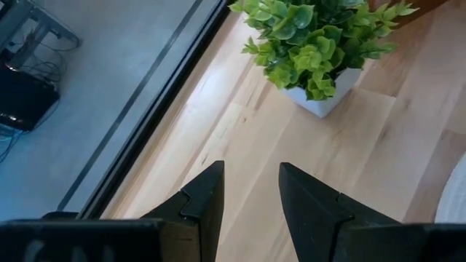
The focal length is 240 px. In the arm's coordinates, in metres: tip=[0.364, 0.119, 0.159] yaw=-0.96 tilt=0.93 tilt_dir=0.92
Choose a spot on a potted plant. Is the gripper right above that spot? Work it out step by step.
Potted plant: at (321, 33)
Spot straight below the gripper: (304, 222)
Gap right in the picture ≈ 0.045 m
Gap up in the picture ≈ 0.101 m
Picture right, in the arm's axes = (cos(yaw), sin(yaw)) = (cos(-0.96), sin(-0.96)) = (0.574, -0.819)
Picture up, in the arm's axes = (-sin(yaw), cos(yaw)) = (0.819, 0.574)
Move = gap right × picture right + gap up × picture up = 0.045 × (0.574, -0.819) + 0.101 × (0.819, 0.574) = (0.109, 0.021) m
New position = tip + move = (0.364, 0.119) + (0.109, 0.021) = (0.473, 0.140) m
Distance to move = √(0.109² + 0.021²) = 0.111 m
Lined up (within 0.02 m)? 0.111 ≥ 0.02, so no
